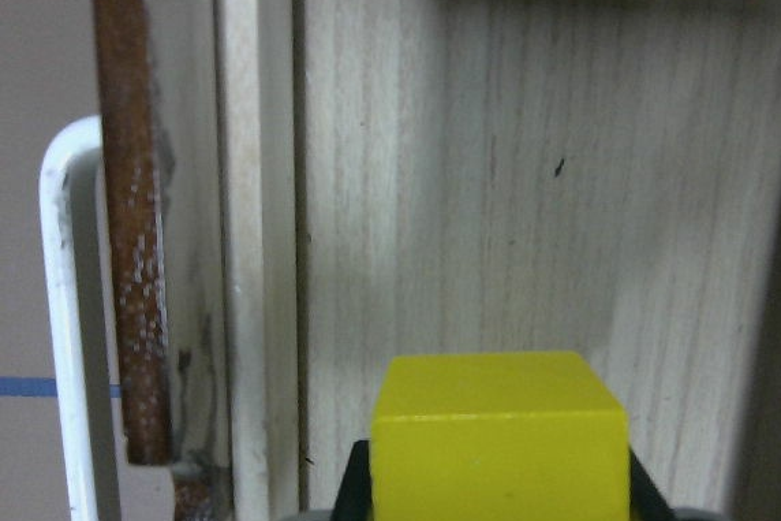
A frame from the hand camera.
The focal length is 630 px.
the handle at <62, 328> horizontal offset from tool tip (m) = left 0.104
